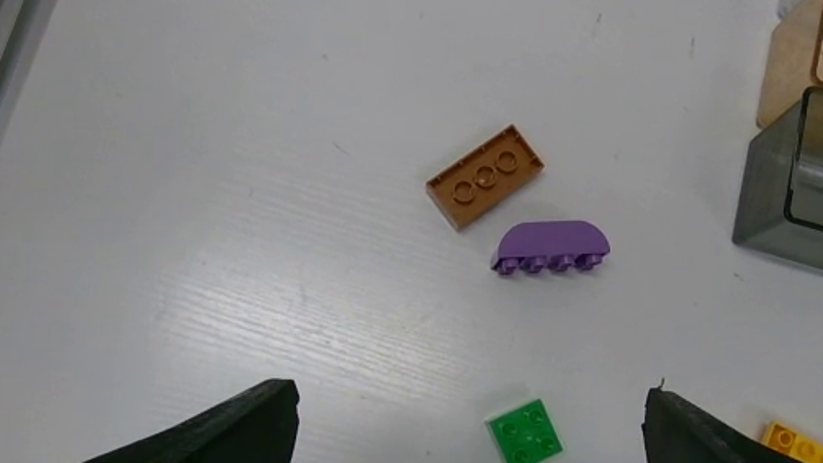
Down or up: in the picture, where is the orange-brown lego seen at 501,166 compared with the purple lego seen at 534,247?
up
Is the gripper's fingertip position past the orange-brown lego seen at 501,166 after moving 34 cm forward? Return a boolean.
true
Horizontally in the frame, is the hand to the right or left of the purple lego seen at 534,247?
left
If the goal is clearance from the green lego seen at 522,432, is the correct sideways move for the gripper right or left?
left
